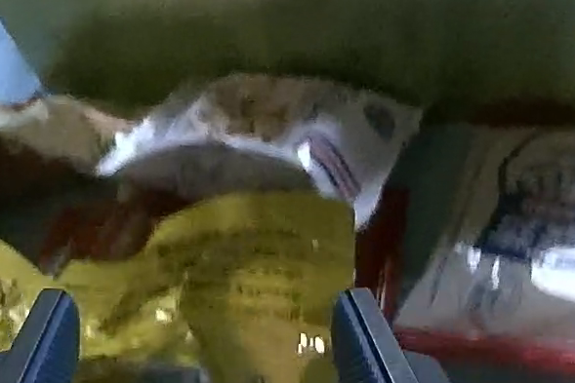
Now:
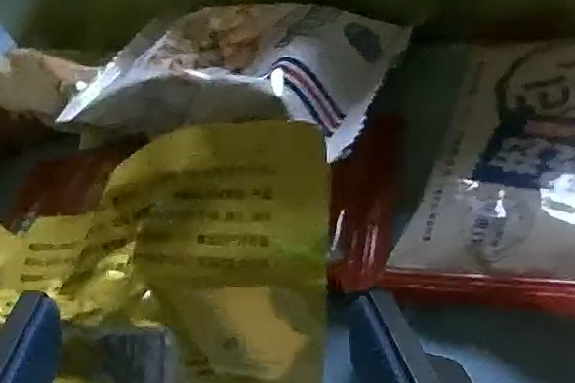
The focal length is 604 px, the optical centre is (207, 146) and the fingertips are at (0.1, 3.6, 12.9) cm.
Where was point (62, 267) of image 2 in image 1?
[101, 308]
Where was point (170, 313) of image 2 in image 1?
[206, 354]
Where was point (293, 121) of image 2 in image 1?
[321, 194]
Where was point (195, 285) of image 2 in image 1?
[230, 330]
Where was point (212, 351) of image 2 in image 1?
out of view
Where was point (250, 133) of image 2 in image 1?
[284, 202]
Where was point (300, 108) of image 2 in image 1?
[325, 181]
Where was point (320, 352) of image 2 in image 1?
out of view
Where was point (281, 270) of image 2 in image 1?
[306, 321]
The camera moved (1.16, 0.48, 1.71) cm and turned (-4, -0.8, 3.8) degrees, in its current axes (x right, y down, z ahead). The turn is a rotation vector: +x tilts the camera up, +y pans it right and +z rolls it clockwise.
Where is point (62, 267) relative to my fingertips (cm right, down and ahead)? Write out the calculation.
In image 1: (101, 308)
Lens distortion: small
With the camera's turn undone = (101, 308) rotated by (4, 0.8, -3.8) degrees = (121, 270)
Disparity in x = 121 − 62 = 59 px
Pixels from centre = 121 − 207 = -86 px
Depth = (focal length × move right − pixels from centre × move ahead) ÷ disparity = (604 × 1.16 − (-86) × 1.71) ÷ 59 = (700.64 − (-147.06)) ÷ 59 = 847.7 ÷ 59 = 14.4 cm
Right of the camera ≈ -3.6 cm
Down from the camera ≈ 3.0 cm
From the fingertips = (right, down, depth) − fingertips = (-3.6, 3.0, 14.4) − (0.1, 3.6, 12.9) = (-3.7, -0.6, 1.5) cm
Between the fingers? no
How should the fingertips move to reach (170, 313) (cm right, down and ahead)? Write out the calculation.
In image 1: (206, 354)
Lens distortion: small
With the camera's turn undone = (206, 354) rotated by (4, 0.8, -3.8) degrees = (226, 307)
Disparity in x = 226 − 170 = 56 px
Pixels from centre = 226 − 207 = 19 px
Depth = (focal length × move right − pixels from centre × move ahead) ÷ disparity = (604 × 1.16 − 19 × 1.71) ÷ 56 = (700.64 − 32.49) ÷ 56 = 668.15 ÷ 56 = 11.9 cm
Right of the camera = (x − centre x) × depth ÷ focal length = (170 − 207) × 11.9 ÷ 604 = -0.7 cm
Down from the camera = (y − centre y) × depth ÷ focal length = (313 − 146) × 11.9 ÷ 604 = 3.3 cm
From the fingertips = (right, down, depth) − fingertips = (-0.7, 3.3, 11.9) − (0.1, 3.6, 12.9) = (-0.8, -0.3, -1.0) cm
Between the fingers? yes
